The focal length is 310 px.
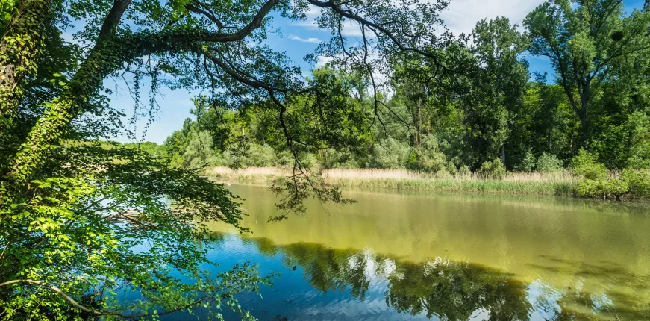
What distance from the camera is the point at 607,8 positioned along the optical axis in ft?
77.6

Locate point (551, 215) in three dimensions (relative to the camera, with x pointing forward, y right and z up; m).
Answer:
(12.71, 8.96, -2.17)

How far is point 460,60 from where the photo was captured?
569 centimetres

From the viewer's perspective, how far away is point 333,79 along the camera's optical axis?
249 inches

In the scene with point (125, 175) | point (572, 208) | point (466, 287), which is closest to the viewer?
point (125, 175)

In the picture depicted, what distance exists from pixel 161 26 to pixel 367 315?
6579 mm

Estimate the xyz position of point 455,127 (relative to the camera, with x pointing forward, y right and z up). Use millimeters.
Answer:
(25666, 10571, 2717)

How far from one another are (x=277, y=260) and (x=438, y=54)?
5850 mm

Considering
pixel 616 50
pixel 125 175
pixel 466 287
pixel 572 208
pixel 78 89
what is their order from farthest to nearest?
pixel 616 50, pixel 572 208, pixel 466 287, pixel 125 175, pixel 78 89

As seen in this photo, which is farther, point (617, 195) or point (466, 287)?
point (617, 195)

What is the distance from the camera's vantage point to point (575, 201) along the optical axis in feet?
50.9

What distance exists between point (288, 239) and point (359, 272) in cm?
323

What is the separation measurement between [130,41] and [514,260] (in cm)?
918

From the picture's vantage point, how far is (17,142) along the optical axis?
3306mm

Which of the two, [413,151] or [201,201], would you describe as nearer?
[201,201]

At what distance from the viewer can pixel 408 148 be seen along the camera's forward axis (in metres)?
26.1

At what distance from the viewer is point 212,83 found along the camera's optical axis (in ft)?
21.5

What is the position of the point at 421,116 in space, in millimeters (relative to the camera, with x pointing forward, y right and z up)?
(27769, 8464, 3951)

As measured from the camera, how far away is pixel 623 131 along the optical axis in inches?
860

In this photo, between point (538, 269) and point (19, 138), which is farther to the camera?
point (538, 269)

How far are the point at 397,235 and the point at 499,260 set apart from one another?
121 inches

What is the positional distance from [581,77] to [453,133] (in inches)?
397

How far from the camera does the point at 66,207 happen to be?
9.28 ft
